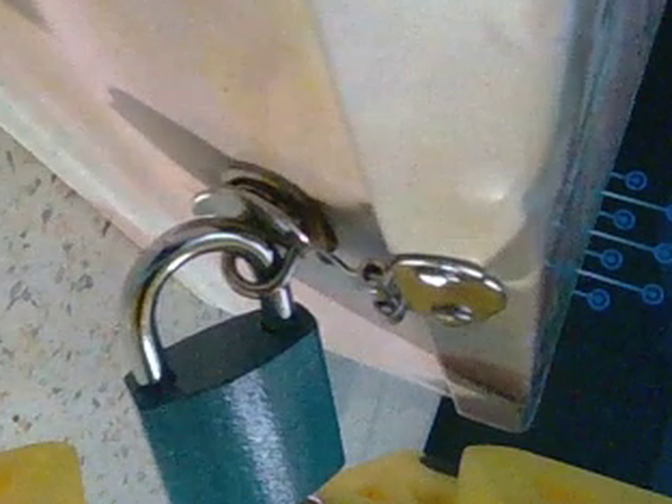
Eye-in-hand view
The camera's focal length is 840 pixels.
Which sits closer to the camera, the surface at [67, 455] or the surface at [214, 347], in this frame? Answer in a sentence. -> Depth-wise, of the surface at [67, 455] and the surface at [214, 347], the nearer is the surface at [67, 455].
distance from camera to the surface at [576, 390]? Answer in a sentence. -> From where the picture was taken, the surface at [576, 390] is about 29.4 inches away.
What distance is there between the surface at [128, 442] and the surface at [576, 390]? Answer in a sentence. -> From the surface at [128, 442] to the surface at [576, 390] it is 23.6 inches.
